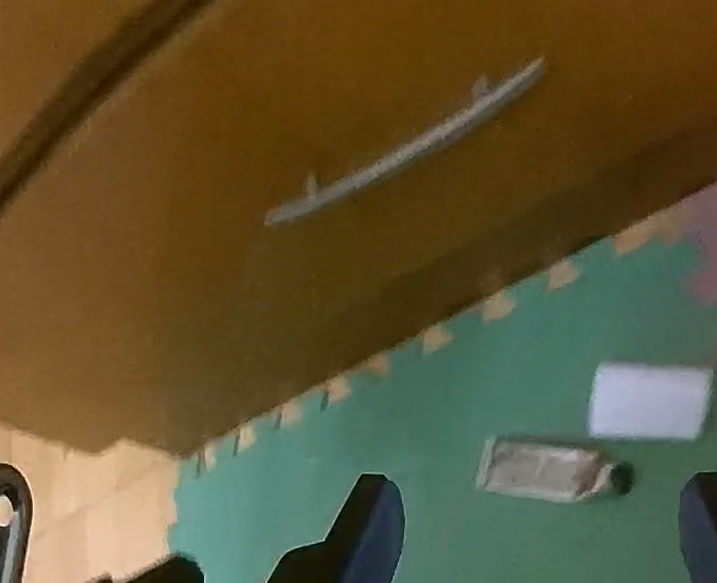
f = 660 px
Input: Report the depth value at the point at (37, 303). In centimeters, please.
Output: 36.6 cm
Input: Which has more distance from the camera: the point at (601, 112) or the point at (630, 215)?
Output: the point at (630, 215)
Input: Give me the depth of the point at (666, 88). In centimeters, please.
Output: 30.0 cm
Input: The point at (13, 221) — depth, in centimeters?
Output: 31.1 cm
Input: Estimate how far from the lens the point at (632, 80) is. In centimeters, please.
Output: 29.3 cm
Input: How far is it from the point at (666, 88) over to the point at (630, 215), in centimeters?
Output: 15.8 cm
